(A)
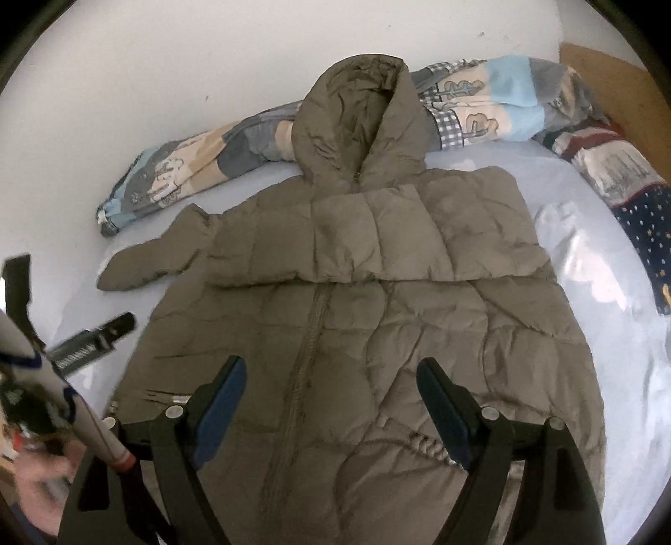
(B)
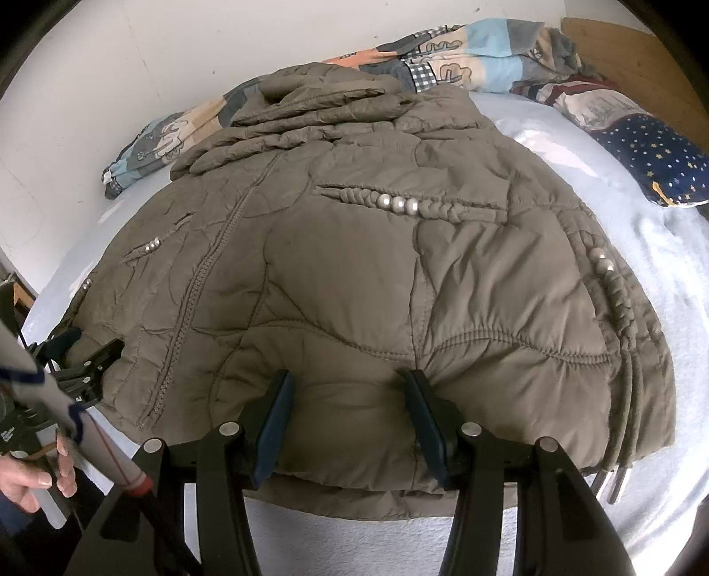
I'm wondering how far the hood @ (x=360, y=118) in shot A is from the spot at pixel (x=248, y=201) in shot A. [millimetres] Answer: approx. 283 mm
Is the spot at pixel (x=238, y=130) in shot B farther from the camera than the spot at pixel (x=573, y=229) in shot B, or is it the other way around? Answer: the spot at pixel (x=238, y=130) in shot B
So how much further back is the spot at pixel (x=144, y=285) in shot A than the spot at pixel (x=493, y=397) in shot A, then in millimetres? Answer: approx. 274 mm
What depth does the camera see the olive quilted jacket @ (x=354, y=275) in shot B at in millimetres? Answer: approx. 142 mm
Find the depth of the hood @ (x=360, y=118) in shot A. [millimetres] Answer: approx. 439 mm
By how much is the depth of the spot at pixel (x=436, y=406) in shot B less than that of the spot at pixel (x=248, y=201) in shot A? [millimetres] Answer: 383 mm
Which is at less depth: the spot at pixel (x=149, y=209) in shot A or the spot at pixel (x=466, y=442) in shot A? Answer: the spot at pixel (x=466, y=442) in shot A
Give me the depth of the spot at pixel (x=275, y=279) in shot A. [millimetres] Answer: approx. 270 mm
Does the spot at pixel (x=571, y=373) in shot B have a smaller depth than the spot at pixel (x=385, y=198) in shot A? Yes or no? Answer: yes
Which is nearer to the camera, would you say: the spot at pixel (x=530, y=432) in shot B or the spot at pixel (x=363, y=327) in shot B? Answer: the spot at pixel (x=530, y=432) in shot B
